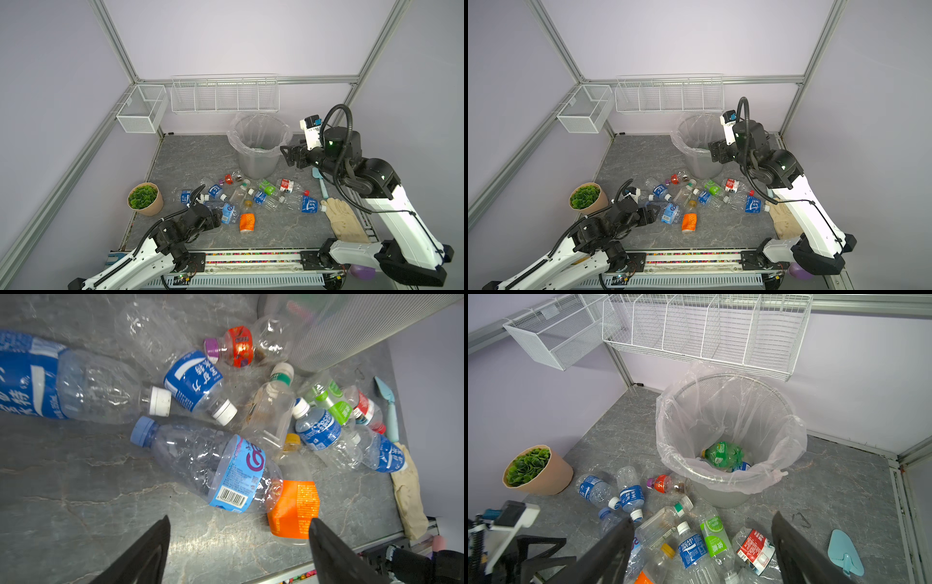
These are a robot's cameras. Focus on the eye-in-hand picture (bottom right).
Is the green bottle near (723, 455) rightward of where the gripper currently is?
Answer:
Yes.
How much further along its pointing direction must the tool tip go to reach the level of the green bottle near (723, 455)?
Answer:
38.1cm.
